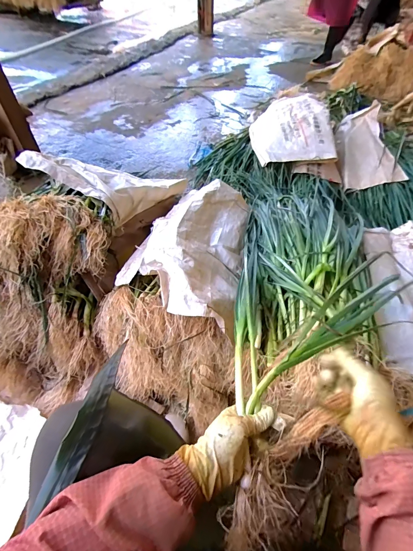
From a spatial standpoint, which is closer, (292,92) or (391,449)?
(391,449)

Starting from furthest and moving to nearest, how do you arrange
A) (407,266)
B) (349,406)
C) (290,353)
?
(407,266), (290,353), (349,406)

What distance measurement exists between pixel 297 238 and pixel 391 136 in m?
0.959

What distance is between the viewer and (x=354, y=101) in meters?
1.822

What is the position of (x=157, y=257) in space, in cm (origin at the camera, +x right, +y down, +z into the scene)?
(-11.1, -4.2, 64.7)

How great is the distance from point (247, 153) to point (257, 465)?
3.863 ft

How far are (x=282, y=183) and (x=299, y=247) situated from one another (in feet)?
1.865

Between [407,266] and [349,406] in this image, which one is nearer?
[349,406]

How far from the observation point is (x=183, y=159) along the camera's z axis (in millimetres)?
1694

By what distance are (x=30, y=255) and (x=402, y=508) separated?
29.49 inches

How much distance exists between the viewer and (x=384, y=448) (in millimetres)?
310

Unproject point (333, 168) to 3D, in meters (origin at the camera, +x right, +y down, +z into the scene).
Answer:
(0.535, -0.450, 1.195)

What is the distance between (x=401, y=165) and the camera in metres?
1.157

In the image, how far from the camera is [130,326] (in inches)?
25.63

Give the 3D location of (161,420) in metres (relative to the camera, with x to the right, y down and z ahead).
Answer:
(-0.087, 0.282, 0.552)

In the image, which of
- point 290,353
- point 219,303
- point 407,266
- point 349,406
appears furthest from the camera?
point 407,266

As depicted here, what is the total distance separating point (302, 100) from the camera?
1274 mm

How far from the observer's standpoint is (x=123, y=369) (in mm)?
708

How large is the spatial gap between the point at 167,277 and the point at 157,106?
208.6 cm

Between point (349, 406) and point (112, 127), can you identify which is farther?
point (112, 127)

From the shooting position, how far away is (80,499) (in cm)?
29.4

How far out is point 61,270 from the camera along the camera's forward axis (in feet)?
2.274

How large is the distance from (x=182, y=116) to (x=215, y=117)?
0.246 m
